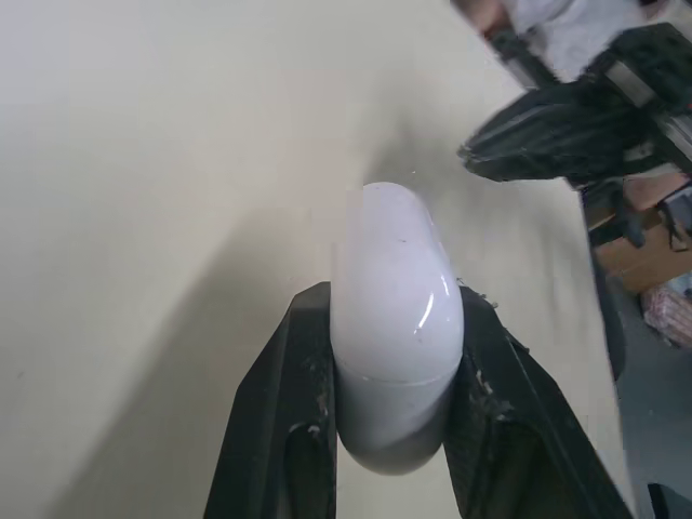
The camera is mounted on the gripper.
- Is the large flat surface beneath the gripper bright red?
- No, it is not.
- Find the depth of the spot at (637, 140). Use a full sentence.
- The scene depth at the spot at (637, 140) is 172 millimetres.
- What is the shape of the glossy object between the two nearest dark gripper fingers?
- It has an elongated, rounded shape resembling a capsule.
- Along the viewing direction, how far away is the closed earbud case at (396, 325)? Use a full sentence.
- Looking through the camera, the closed earbud case at (396, 325) is about 59 millimetres away.
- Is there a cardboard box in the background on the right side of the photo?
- Yes, there is.
